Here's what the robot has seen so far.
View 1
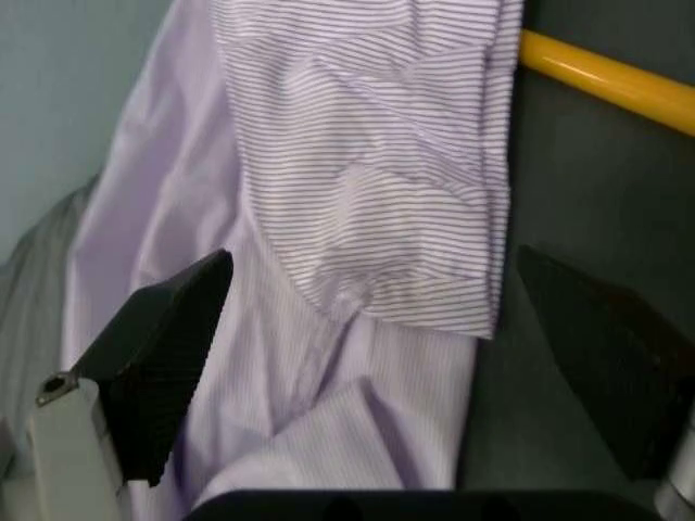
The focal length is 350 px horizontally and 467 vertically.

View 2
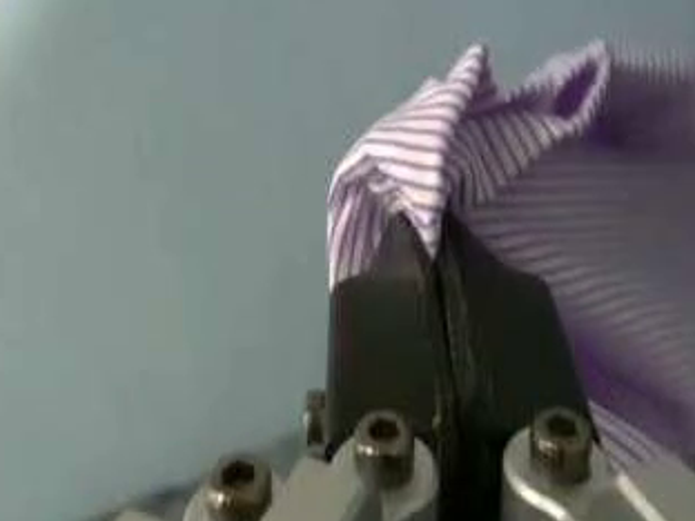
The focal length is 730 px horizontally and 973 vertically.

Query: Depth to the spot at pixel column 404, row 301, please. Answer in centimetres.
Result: 12.7 cm.
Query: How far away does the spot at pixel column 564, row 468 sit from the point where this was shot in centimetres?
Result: 9.3 cm.
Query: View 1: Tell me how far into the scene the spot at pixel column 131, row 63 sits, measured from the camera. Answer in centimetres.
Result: 42.6 cm.
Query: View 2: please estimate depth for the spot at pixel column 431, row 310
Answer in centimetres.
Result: 12.7 cm.
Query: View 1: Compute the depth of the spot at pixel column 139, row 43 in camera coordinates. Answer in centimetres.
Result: 41.1 cm.
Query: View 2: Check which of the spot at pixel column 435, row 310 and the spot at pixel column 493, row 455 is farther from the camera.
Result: The spot at pixel column 435, row 310.
